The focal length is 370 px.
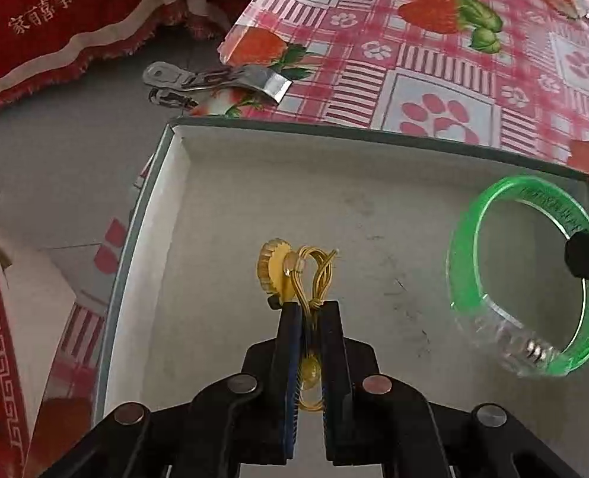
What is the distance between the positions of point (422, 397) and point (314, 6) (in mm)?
261

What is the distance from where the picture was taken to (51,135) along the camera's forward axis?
84.3 centimetres

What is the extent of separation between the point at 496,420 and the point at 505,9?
0.320m

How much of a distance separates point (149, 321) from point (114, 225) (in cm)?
5.2

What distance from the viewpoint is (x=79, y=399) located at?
0.140m

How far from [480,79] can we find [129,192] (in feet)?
2.509

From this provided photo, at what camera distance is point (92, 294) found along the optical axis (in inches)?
6.12

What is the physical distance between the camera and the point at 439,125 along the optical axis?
0.621 feet

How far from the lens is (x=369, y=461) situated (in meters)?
0.069

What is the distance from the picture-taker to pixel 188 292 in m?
0.160

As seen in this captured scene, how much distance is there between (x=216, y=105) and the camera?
0.201 m

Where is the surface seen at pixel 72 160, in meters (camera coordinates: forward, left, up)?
(0.814, 0.582, 0.196)

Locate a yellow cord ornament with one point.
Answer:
[293,272]

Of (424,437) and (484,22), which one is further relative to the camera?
(484,22)

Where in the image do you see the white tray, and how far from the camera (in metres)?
(248,192), 0.173 metres

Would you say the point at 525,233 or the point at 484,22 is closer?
the point at 525,233

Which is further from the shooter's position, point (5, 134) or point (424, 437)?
point (5, 134)

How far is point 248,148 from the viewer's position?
0.538ft

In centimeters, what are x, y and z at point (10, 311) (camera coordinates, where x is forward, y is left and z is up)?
(37.2, 37.7, -10.1)

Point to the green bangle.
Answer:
(470, 287)
